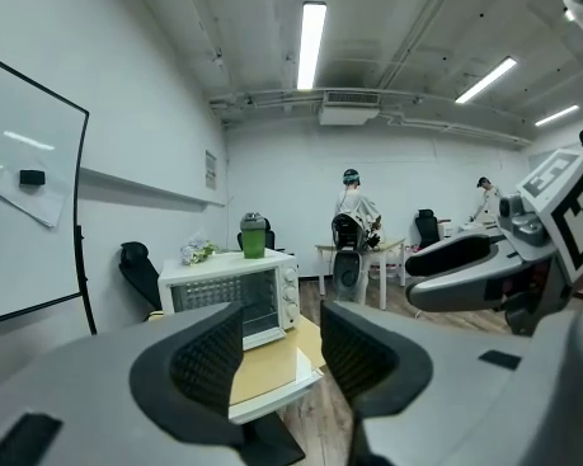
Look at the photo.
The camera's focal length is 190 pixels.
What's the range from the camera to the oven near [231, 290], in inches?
30.9 inches.
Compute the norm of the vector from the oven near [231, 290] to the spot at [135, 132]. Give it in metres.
1.395 metres.
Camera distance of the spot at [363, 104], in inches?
102.3 inches.
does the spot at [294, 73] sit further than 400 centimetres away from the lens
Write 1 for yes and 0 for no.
0
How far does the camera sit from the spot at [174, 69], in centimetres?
140.7 centimetres.
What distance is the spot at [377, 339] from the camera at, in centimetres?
7.1 centimetres.
